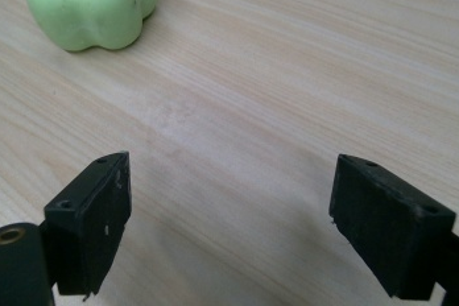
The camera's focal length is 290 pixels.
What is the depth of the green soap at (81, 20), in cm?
13.5
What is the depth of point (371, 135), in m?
0.125
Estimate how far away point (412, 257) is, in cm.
6.1
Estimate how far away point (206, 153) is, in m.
0.125
